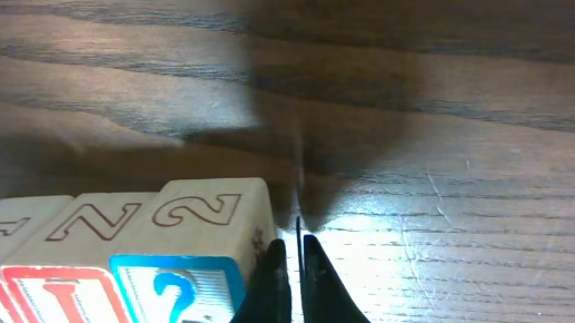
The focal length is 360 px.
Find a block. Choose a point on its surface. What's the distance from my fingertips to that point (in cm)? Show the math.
Where the fingertips would meet: pixel (282, 269), depth ~ 9.5 cm
Block: pixel (191, 247), depth ~ 7.6 cm
Ahead = object depth - fingertip depth = 7.6 - 9.5 = -1.9 cm
Right of the fingertips ~ -1.9 cm
Down from the fingertips ~ -1.1 cm
Total distance = sqrt(ahead**2 + right**2 + down**2) = sqrt((-1.9)**2 + (-1.9)**2 + (-1.1)**2) = 2.9 cm
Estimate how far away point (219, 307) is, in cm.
7.9
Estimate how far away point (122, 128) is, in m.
0.097
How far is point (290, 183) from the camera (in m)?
0.097
